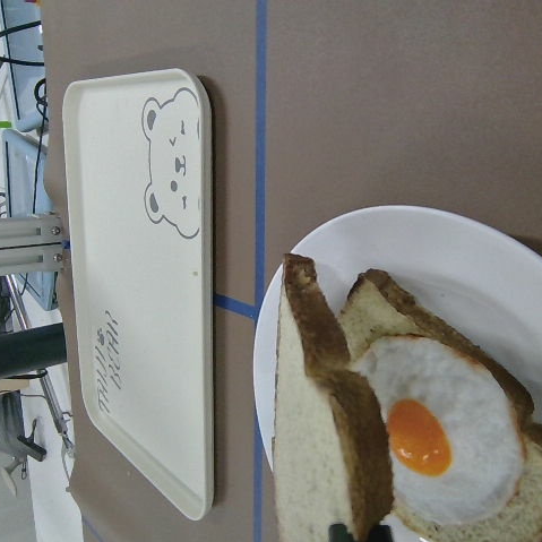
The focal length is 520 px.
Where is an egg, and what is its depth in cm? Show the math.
Pixel: (455, 440)
Edge pixels: (416, 336), (476, 520)
Apparent size = √((476 - 416)² + (520 - 336)²) = 194 px
Real size ≈ 8.5 cm
Distance = focal length × real size / apparent size = 520 × 8.5 / 194 = 22.8 cm
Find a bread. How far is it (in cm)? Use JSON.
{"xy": [332, 464], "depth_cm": 12.7}
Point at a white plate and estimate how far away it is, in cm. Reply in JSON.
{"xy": [475, 276], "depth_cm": 21.6}
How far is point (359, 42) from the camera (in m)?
0.276
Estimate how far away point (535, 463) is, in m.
0.212
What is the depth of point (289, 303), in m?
0.160
